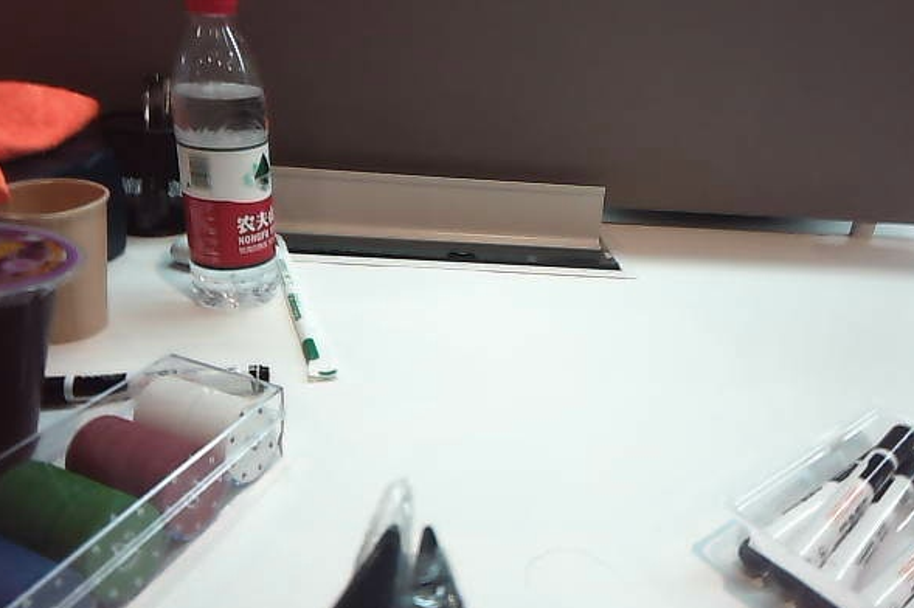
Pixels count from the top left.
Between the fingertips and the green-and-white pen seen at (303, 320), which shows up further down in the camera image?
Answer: The fingertips
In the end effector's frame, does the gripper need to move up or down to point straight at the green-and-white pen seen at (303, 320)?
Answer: Down
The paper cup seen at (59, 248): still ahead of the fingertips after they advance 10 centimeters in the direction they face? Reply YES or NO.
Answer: YES
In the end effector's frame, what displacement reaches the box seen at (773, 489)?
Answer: Right: 16.4 centimeters, then down: 20.0 centimeters, then forward: 20.7 centimeters
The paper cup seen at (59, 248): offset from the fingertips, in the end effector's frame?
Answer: Left: 18.7 centimeters, then down: 7.1 centimeters, then forward: 22.8 centimeters
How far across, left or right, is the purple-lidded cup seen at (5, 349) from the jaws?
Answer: Left: 19.5 centimeters
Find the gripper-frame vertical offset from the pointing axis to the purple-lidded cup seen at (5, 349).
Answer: Down: 9.7 centimeters
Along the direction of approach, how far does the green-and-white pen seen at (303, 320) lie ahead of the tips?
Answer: 36.4 centimeters
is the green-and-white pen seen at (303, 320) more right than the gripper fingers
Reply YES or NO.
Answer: NO
